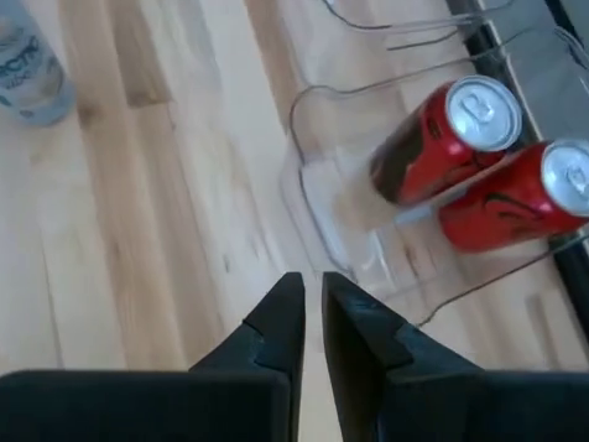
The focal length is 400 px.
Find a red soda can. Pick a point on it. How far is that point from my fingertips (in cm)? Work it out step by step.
Where the fingertips would meet: at (314, 290), depth ≈ 10.9 cm
Red soda can: at (453, 139), depth ≈ 26.1 cm
Ahead = object depth - fingertip depth = 26.1 - 10.9 = 15.2 cm
Right of the fingertips ≈ 10.5 cm
Down from the fingertips ≈ -7.2 cm
Distance = √(ahead² + right² + down²) = √(15.2² + 10.5² + (-7.2)²) = 19.8 cm
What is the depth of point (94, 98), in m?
0.36
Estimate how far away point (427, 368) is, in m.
0.06
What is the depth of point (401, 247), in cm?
36.7
